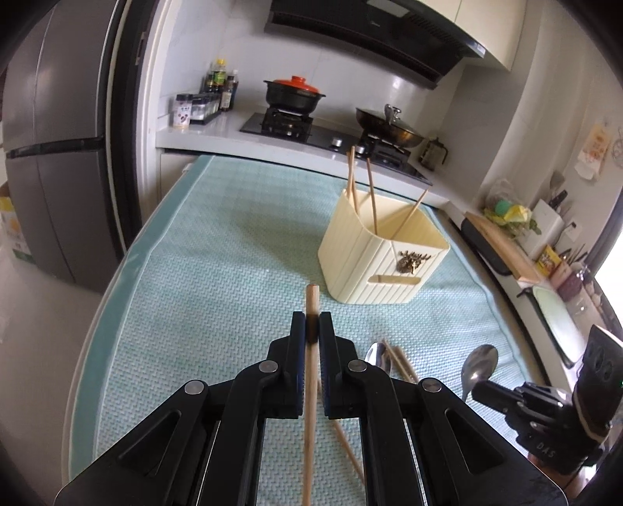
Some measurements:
### In this picture, how far from the camera is the point at (249, 194)?
(A) 50 cm
(B) 86 cm
(C) 29 cm
(A)

### Camera-to-point at (375, 344) range?
(A) 49 cm
(B) 16 cm
(C) 28 cm
(C)

### distance camera the point at (439, 344)
(A) 11 cm
(B) 7 cm
(C) 33 cm
(D) 19 cm
(C)

